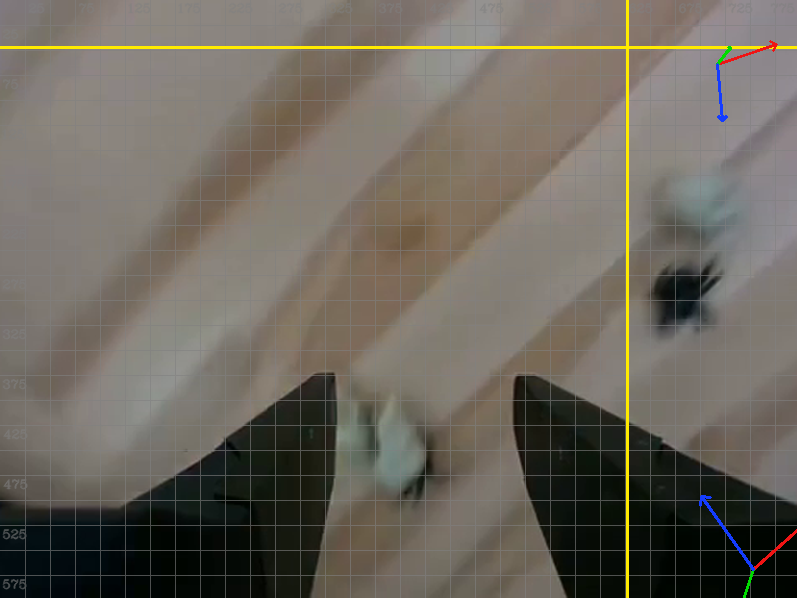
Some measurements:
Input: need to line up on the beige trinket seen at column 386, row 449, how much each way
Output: 0.3 in to the left, 2.6 in down
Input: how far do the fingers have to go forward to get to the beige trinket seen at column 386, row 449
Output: Around 3.0 in
